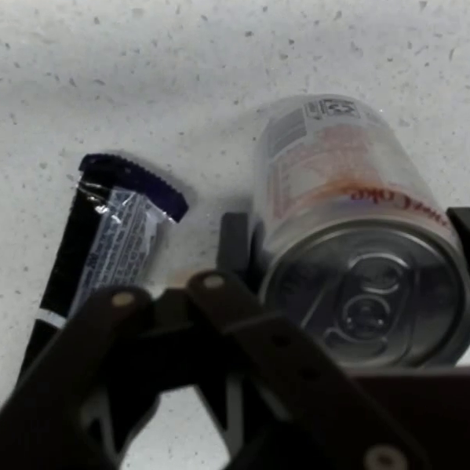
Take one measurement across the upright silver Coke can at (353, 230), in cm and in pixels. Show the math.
Real span ≈ 5.0 cm
Edges: (254, 232), (454, 228)
Apparent span = sqrt((454 - 254)^2 + (232 - 228)^2) = 200 px
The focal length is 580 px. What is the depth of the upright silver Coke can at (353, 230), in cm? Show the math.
Depth = focal length * real span / apparent span = 580 * 5.0 / 200 = 14.5 cm
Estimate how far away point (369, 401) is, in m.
0.081
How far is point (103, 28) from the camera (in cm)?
22.1
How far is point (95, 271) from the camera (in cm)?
23.9
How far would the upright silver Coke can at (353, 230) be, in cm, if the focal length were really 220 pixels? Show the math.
Depth = focal length * real span / apparent span = 220 * 5.0 / 200 = 5.5 cm
